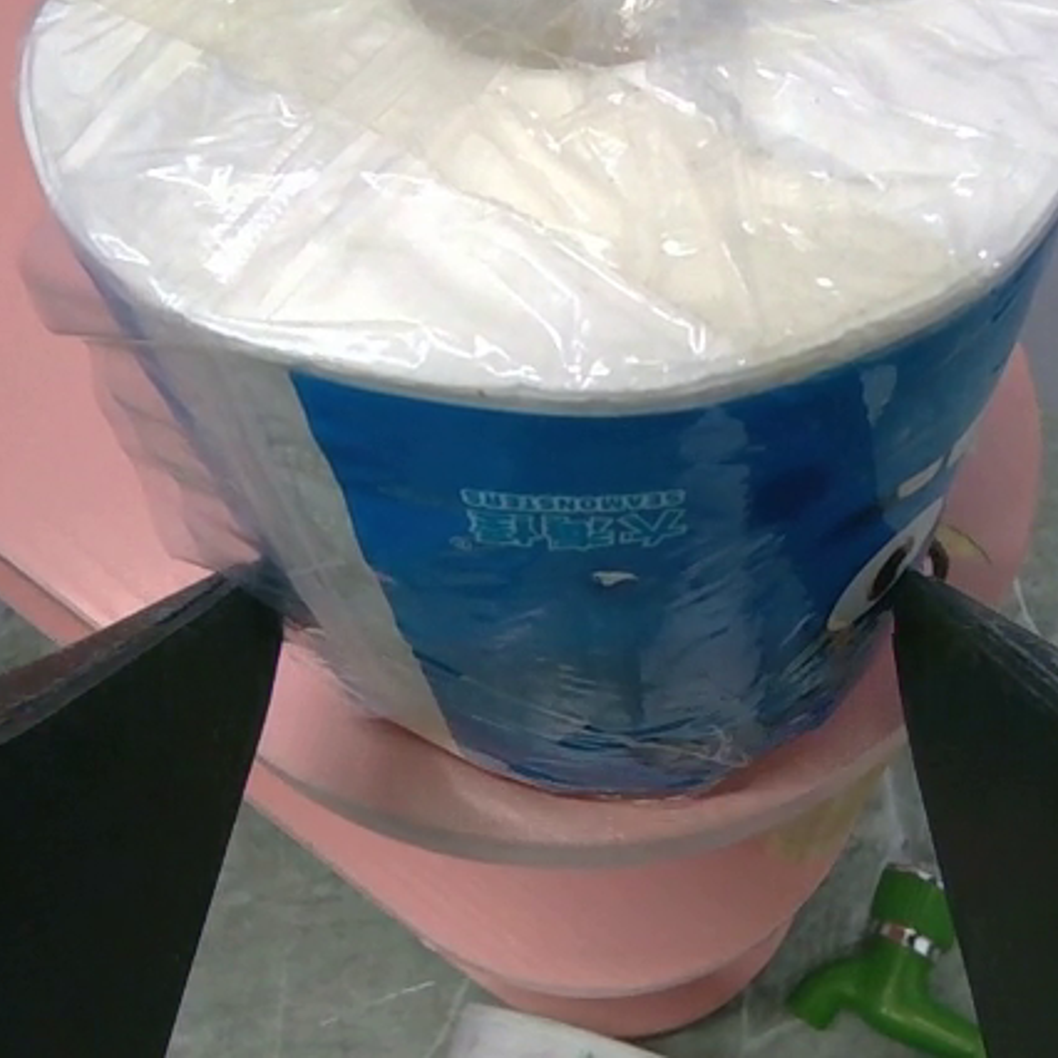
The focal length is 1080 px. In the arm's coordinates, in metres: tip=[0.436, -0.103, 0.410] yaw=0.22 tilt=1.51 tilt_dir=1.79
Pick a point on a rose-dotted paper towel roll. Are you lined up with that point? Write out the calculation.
Rose-dotted paper towel roll: pixel (562, 165)
Spot straight below the gripper: (584, 594)
Error right in the image ≈ -0.001 m
Error up in the image ≈ -0.003 m
Image right, in the arm's axes = (cos(yaw), sin(yaw)) = (cos(0.22), sin(0.22)) = (0.976, 0.218)
Image up, in the arm's axes = (-sin(yaw), cos(yaw)) = (-0.218, 0.976)
Move = error right × image right + error up × image up = -0.001 × (0.976, 0.218) + (-0.003) × (-0.218, 0.976) = (0.000, -0.003) m
Target = tip + move = (0.436, -0.103) + (0.000, -0.003) = (0.436, -0.106) m
Distance to move = √(0.000² + (-0.003)²) = 0.003 m
Lined up (within 0.02 m)? 0.003 < 0.02, so yes
